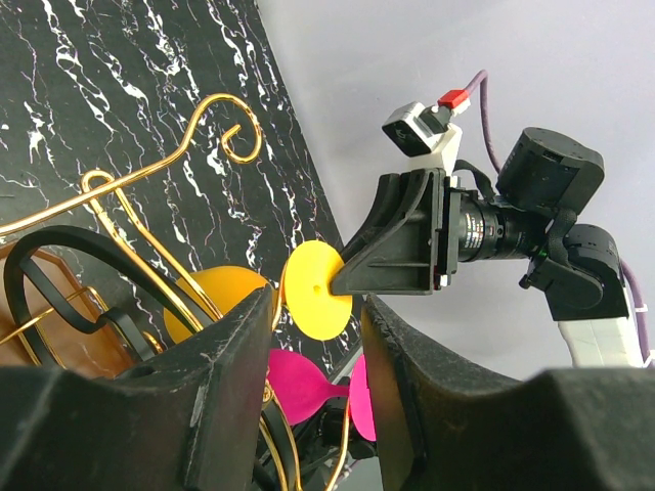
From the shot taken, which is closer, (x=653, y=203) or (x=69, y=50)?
(x=69, y=50)

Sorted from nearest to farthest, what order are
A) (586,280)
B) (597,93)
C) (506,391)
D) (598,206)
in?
(506,391)
(586,280)
(597,93)
(598,206)

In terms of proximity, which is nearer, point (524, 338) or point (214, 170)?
point (214, 170)

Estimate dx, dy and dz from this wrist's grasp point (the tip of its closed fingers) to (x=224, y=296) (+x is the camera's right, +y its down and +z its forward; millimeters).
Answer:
(-81, 23, 200)

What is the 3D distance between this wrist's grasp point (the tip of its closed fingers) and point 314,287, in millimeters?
153

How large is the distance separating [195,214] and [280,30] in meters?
0.42

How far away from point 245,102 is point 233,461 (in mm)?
651

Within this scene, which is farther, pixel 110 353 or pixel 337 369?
pixel 337 369

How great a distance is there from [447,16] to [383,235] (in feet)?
1.55

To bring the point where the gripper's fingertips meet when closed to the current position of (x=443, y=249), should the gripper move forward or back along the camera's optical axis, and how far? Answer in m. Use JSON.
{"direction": "forward", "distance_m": 0.175}

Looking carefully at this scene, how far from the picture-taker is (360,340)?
0.82 meters

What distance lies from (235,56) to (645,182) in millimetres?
641

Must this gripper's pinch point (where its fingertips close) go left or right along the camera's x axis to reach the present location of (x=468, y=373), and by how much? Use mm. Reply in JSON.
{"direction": "right", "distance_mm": 29}

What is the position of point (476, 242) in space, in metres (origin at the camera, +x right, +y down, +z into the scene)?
(0.133, -0.004, 0.341)

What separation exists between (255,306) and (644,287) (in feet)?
2.30

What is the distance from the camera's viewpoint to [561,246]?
1.101 ft

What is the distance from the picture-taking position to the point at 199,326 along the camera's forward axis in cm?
20.3

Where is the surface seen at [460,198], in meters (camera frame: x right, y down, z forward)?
(0.113, -0.040, 0.325)

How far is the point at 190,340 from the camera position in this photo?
0.313 ft

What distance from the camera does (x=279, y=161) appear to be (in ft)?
2.32

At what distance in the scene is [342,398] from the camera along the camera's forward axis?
0.71 meters

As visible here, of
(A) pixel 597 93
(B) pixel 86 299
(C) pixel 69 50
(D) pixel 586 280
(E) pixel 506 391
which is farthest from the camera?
(A) pixel 597 93

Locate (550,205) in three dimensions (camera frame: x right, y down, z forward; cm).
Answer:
(19.4, -3.6, 33.5)

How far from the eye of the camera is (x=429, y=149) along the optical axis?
333mm

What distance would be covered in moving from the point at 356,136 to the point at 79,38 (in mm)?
458

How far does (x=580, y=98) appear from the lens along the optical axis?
553 mm

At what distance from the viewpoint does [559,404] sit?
0.104ft
